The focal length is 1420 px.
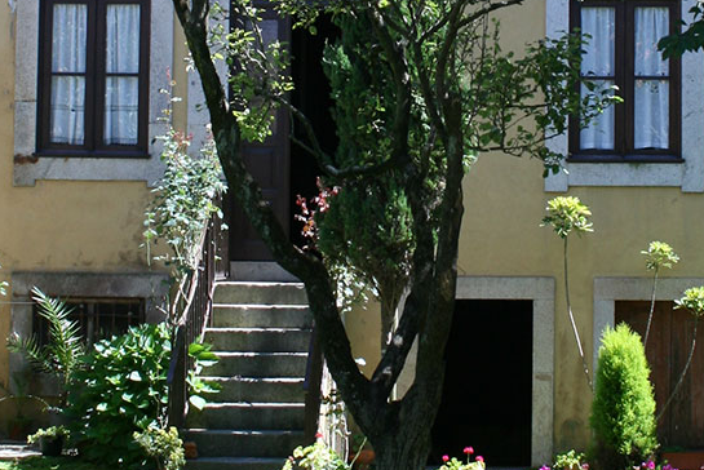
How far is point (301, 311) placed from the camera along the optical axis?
13.4 metres

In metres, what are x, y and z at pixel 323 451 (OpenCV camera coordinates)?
(-0.22, 1.69, 11.24)

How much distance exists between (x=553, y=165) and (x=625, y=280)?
5306mm

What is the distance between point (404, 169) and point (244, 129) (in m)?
1.50

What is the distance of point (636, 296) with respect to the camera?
13.2 meters

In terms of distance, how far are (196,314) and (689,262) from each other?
458 centimetres

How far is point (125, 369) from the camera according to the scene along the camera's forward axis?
12.4 m

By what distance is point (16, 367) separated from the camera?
44.9ft

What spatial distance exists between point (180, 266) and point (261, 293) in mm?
948

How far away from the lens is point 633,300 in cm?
1335

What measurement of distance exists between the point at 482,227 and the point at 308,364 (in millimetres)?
2261

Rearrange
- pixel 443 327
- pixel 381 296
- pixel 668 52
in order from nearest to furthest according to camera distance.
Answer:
pixel 668 52, pixel 443 327, pixel 381 296

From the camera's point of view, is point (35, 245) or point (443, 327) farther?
point (35, 245)

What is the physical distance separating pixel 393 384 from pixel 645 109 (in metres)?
6.98

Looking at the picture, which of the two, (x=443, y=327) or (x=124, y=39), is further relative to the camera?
(x=124, y=39)

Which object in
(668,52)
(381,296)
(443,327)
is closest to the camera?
(668,52)

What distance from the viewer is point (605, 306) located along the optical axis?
13.3 m

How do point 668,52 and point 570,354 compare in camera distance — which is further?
point 570,354

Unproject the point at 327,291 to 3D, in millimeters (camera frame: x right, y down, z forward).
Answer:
(-127, 293, 7500)

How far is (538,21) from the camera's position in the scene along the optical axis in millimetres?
13478

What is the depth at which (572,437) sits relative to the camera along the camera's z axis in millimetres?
13170

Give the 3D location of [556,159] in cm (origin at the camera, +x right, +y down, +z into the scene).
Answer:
(124, -46, 853)

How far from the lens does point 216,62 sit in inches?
520
